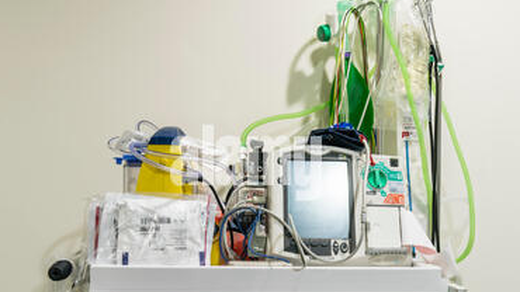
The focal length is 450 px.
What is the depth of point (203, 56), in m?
1.150
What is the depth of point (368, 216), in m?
0.829
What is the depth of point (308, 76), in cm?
116.0
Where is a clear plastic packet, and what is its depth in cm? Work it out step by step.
Pixel: (151, 229)
Opposite edges: (86, 230), (212, 229)
Span in pixels = √((212 − 86)² + (230 − 229)²) = 126 px
True span ≈ 21.6 cm
Depth = focal length × true span ÷ span in pixels = 450 × 21.6 ÷ 126 = 77.1 cm
